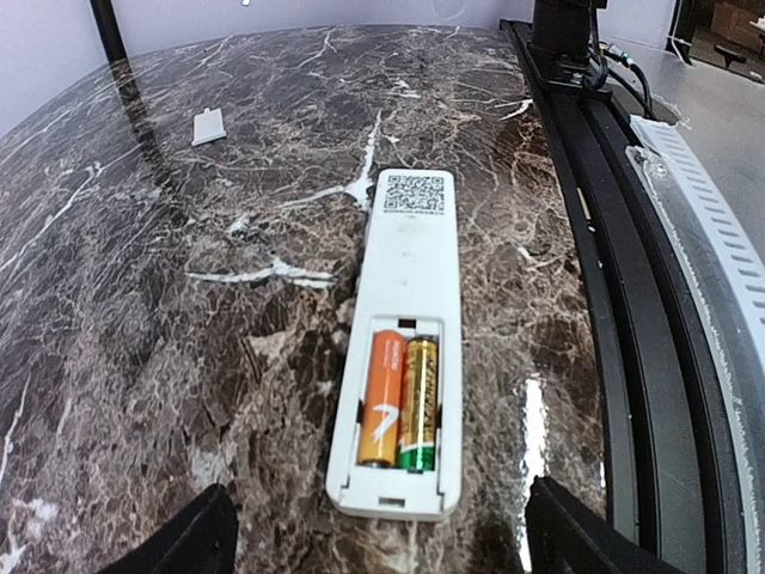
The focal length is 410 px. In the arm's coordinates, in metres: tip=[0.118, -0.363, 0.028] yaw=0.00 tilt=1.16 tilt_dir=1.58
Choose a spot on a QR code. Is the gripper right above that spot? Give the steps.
QR code: at (412, 194)
Where the gripper would land: (383, 508)
Error right in the picture ≈ 0.016 m
Error up in the picture ≈ 0.125 m
Picture right, in the arm's axes = (cos(yaw), sin(yaw)) = (cos(0.00), sin(0.00)) = (1.000, 0.000)
Picture up, in the arm's axes = (-sin(yaw), cos(yaw)) = (0.000, 1.000)
Move = error right × picture right + error up × picture up = 0.016 × (1.000, 0.000) + 0.125 × (0.000, 1.000) = (0.016, 0.125) m
Goal = tip + move = (0.118, -0.363) + (0.016, 0.125) = (0.134, -0.238) m
Length of the move = √(0.016² + 0.125²) = 0.126 m
Lined up (within 0.02 m)? 0.126 ≥ 0.02, so no
